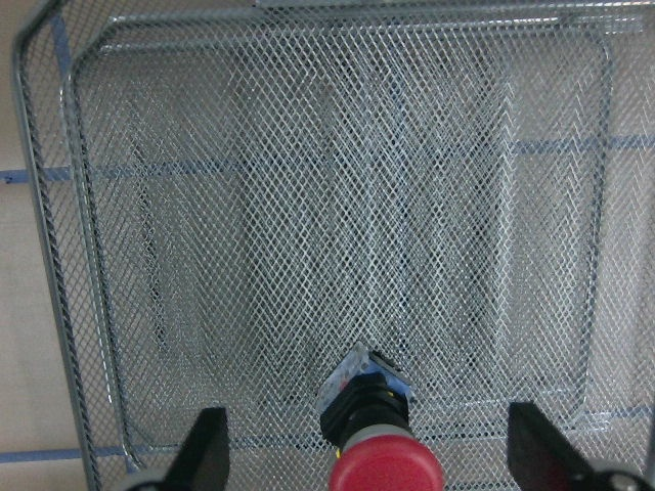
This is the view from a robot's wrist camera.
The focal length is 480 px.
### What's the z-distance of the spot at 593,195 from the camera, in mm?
359 millimetres from the camera.

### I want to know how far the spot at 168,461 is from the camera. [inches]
It's 16.2 inches away.

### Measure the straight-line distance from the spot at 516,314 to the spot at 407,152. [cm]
Just about 15.5 centimetres.

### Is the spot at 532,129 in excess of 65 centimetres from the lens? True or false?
false

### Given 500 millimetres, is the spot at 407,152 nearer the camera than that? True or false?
true

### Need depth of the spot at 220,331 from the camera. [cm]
Its depth is about 37.6 centimetres.

